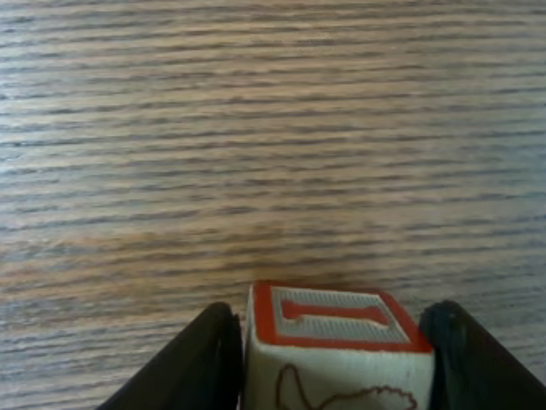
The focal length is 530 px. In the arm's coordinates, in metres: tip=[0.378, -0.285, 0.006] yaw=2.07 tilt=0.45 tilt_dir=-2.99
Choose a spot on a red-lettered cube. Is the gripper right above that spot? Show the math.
Red-lettered cube: pixel (337, 368)
Where the gripper would land: (331, 330)
Offset right in the image ≈ -0.002 m
Offset up in the image ≈ 0.001 m
Image right, in the arm's axes = (cos(yaw), sin(yaw)) = (cos(2.07), sin(2.07)) = (-0.479, 0.878)
Image up, in the arm's axes = (-sin(yaw), cos(yaw)) = (-0.878, -0.479)
Move = offset right * image right + offset up * image up = -0.002 * (-0.479, 0.878) + 0.001 * (-0.878, -0.479) = (0.000, -0.002) m
Target = tip + move = (0.378, -0.285) + (0.000, -0.002) = (0.378, -0.287) m
Length of the move = sqrt(0.000^2 + (-0.002)^2) = 0.002 m
Lined up (within 0.02 m)? 0.002 < 0.02, so yes
